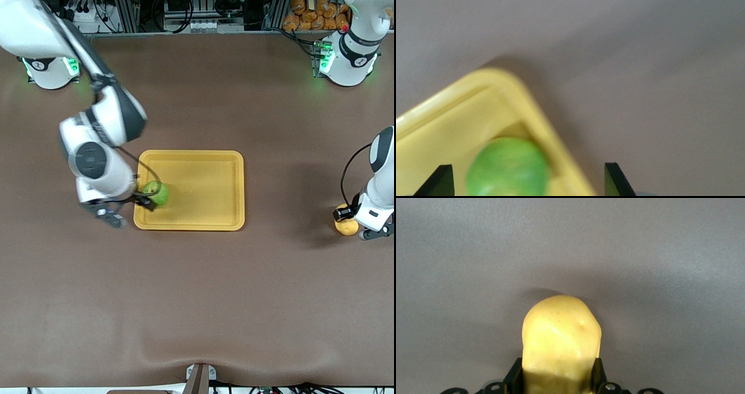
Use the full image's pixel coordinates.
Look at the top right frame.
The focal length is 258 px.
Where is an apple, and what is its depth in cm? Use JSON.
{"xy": [508, 183], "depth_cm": 22.3}
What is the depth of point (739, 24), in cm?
24.1
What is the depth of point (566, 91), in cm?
25.4
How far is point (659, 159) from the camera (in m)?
0.281
